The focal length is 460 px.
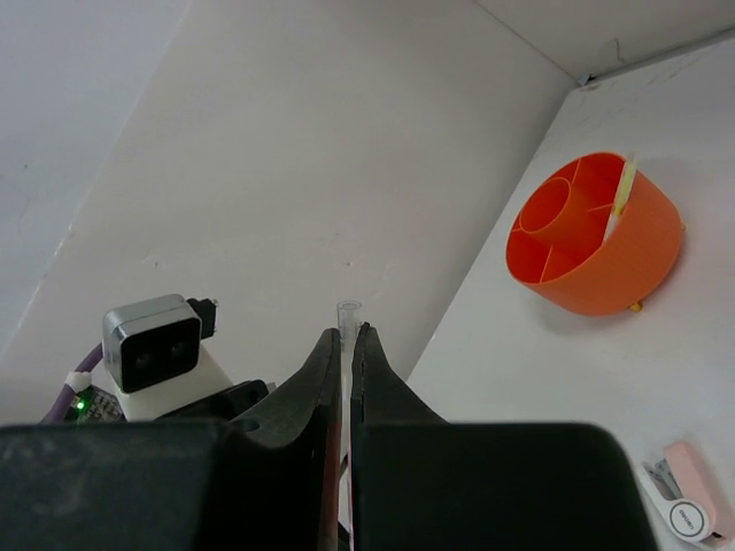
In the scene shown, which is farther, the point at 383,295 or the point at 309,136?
the point at 383,295

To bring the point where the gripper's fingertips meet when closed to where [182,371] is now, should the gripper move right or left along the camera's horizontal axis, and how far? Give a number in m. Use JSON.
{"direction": "left", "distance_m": 0.098}

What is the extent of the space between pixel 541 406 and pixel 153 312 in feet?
1.305

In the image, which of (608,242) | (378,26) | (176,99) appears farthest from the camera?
(378,26)

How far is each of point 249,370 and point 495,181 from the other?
50.2 centimetres

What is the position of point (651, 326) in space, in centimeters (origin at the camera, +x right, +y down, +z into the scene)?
(25.6, 4.3, 40.8)

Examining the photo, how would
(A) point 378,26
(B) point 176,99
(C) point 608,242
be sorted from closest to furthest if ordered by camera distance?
1. (C) point 608,242
2. (B) point 176,99
3. (A) point 378,26

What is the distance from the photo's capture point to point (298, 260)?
0.701 m

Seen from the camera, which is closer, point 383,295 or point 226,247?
point 226,247

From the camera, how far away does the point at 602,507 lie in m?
0.030

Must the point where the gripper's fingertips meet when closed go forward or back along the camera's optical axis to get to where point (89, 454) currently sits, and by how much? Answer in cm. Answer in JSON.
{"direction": "back", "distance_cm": 11.7}

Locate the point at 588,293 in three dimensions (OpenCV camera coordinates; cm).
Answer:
(20.0, 1.3, 41.3)

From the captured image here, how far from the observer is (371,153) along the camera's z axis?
703mm

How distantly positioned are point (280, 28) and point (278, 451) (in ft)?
2.372

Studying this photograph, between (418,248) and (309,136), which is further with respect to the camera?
(418,248)

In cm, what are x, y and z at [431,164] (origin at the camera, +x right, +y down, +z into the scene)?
(9.8, -18.3, 72.7)

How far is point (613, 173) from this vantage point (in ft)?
1.451

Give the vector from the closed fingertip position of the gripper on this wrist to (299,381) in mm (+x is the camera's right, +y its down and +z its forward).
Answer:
(-10, 3, -53)

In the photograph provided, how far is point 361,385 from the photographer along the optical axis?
9.4 cm

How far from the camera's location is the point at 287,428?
70 mm

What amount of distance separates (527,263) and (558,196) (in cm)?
7.5

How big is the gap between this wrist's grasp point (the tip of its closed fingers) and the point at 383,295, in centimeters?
59.2

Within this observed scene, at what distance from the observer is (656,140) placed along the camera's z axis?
512 millimetres

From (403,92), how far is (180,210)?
0.380 m

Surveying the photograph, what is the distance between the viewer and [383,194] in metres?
0.716

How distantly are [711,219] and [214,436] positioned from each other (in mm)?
497

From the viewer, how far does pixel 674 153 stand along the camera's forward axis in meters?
0.481
